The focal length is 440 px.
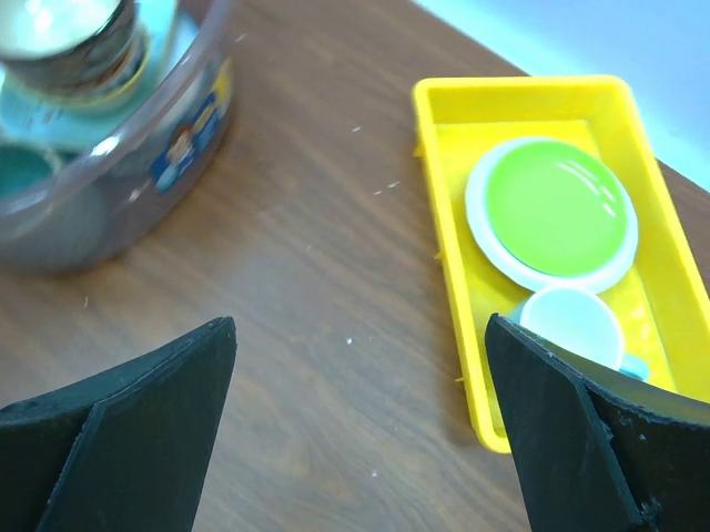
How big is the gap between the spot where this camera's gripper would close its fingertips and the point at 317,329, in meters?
0.282

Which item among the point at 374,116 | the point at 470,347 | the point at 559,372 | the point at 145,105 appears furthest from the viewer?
the point at 374,116

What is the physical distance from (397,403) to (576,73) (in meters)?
0.470

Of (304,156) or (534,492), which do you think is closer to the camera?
(534,492)

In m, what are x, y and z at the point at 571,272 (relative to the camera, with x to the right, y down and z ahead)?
(0.205, -0.001, 0.429)

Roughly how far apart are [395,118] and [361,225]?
0.487 ft

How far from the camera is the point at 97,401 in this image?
0.075m

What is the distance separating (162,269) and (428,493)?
329 millimetres

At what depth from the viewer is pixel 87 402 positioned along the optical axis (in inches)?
2.92

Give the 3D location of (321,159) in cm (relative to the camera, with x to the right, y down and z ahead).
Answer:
(-4.8, -12.7, 48.8)

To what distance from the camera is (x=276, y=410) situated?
1.304ft

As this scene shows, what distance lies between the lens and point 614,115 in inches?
19.52

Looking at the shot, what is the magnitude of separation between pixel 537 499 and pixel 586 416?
1.46 inches

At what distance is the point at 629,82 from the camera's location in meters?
0.523

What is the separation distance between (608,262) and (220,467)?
415 mm

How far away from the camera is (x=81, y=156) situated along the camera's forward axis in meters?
0.287

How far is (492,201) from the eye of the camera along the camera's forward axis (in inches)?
17.56

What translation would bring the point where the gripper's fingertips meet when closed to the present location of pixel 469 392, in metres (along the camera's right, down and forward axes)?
(0.094, 0.087, 0.232)

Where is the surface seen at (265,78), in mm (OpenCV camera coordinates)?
(-117, -233, 518)

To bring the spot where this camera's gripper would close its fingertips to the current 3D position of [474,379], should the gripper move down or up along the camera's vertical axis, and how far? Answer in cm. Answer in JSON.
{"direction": "down", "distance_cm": 7.1}

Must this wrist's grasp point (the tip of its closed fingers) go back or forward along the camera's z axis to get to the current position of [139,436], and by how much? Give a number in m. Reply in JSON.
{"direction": "back", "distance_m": 0.064}

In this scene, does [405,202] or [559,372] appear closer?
[559,372]

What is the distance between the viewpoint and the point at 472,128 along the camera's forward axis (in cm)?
51.9

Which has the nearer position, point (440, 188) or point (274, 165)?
point (440, 188)

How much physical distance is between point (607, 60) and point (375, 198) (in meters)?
0.333

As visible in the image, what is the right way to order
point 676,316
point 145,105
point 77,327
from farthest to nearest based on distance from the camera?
point 676,316 → point 77,327 → point 145,105

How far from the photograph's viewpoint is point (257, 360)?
411 millimetres
